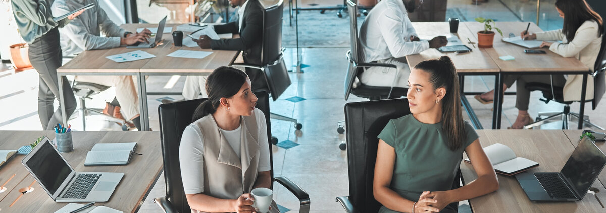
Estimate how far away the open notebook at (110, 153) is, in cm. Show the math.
Opposite edges: (86, 153), (134, 152)
Real span ~ 20.9 cm
Span in the image = sqrt((134 - 86)**2 + (153 - 152)**2) = 48 px
Focal length ~ 580 px
Distance = focal length * real span / span in the image = 580 * 20.9 / 48 = 252.5 cm
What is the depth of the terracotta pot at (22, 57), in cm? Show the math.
Opposite edges: (16, 43), (23, 70)
Real span ~ 29.9 cm
Span in the image = sqrt((23 - 16)**2 + (70 - 43)**2) = 28 px
Distance = focal length * real span / span in the image = 580 * 29.9 / 28 = 619.4 cm
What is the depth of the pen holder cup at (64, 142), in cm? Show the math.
Opposite edges: (64, 133), (64, 153)
Real span ~ 9.0 cm
Span in the image = 153 - 133 = 20 px
Distance = focal length * real span / span in the image = 580 * 9.0 / 20 = 261.0 cm
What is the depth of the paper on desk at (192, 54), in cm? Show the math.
Opposite edges: (167, 56), (213, 52)
Real span ~ 33.6 cm
Span in the image = sqrt((213 - 167)**2 + (56 - 52)**2) = 46 px
Distance = focal length * real span / span in the image = 580 * 33.6 / 46 = 423.7 cm
